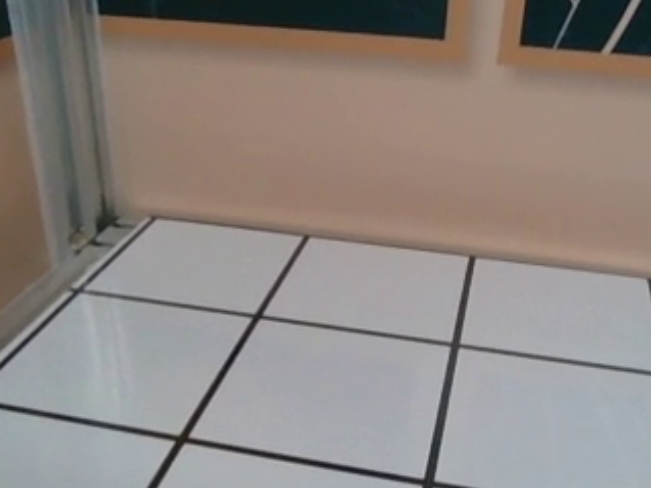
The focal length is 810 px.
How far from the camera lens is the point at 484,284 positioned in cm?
44.2

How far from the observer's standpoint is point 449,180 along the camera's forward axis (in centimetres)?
50.1

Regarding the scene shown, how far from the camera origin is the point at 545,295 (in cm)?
43.3

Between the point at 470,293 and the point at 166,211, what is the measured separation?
22.8 cm

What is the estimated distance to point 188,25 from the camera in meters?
0.503

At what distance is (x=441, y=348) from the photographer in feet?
1.256

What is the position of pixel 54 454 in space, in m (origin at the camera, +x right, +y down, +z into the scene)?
(-0.106, 0.082, 0.308)

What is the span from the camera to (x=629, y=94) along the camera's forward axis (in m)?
0.455

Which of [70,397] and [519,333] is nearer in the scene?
[70,397]

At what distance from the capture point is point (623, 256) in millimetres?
493

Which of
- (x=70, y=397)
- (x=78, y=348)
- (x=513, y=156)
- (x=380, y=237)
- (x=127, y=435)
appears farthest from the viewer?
(x=380, y=237)

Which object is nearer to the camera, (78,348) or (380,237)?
(78,348)

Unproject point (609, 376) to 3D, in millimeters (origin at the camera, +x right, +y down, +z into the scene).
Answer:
(130, 61, 363)

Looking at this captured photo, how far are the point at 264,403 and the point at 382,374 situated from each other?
57 millimetres

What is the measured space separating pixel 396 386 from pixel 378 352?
29mm

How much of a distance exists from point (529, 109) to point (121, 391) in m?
0.280

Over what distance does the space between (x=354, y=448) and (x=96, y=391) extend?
11.6 centimetres

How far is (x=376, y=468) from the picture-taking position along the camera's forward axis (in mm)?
305

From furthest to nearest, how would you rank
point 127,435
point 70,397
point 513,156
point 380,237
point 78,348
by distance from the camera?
point 380,237 > point 513,156 > point 78,348 > point 70,397 > point 127,435

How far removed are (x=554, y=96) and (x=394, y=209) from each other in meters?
0.117

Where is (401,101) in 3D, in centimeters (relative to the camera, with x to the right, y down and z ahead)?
(4.5, -8.4, 48.9)

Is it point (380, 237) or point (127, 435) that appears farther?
point (380, 237)

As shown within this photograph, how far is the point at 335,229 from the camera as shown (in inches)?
20.92
